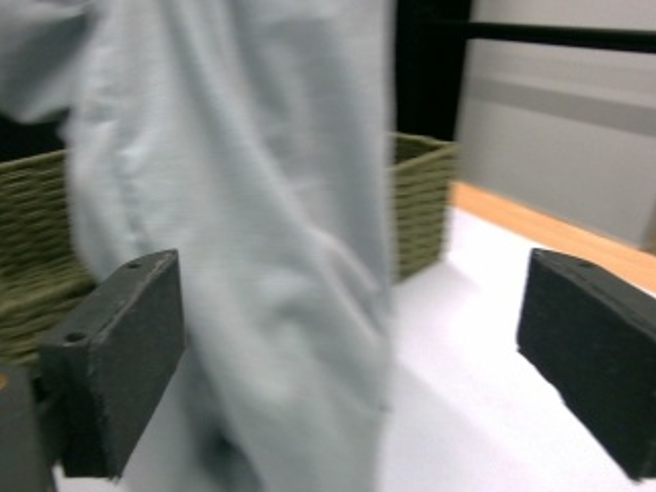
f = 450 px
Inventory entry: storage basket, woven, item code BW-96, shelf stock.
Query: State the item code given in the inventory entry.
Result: The item code is BW-96.
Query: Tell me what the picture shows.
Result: The picture shows a light grey-blue cloth draping down onto a white surface between two black gripper jaws, with an olive-green basket behind it.
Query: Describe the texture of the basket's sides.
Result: The basket's sides have a woven texture with horizontal strands.
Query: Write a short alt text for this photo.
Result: A pale grey cloth hangs in front of a woven basket, with dark gripper fingers on either side.
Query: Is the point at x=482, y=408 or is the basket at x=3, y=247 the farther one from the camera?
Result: The basket
